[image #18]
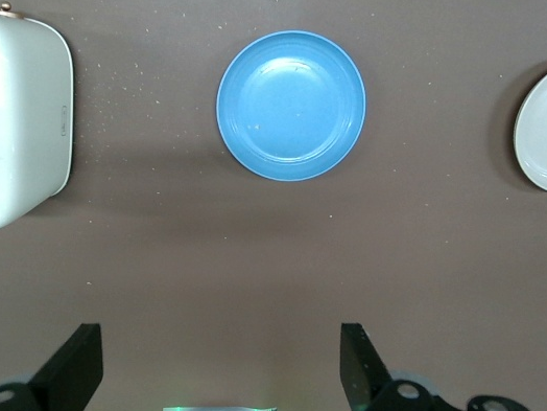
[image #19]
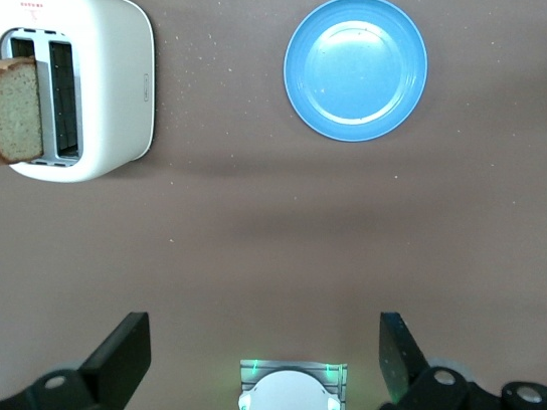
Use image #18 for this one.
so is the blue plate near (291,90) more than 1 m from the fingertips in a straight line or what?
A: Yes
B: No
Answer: B
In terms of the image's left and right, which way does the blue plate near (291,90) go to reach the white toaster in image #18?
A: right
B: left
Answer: B
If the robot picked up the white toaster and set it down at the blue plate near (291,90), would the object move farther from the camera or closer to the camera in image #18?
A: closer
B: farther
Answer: B
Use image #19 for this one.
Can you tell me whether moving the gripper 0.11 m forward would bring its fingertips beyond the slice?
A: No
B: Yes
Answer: A
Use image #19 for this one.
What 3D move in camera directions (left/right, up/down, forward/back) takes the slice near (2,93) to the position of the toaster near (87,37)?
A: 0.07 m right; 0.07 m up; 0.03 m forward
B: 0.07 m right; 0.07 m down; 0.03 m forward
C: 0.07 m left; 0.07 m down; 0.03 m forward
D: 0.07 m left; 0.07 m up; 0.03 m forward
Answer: A
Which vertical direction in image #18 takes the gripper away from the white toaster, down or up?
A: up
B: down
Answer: B
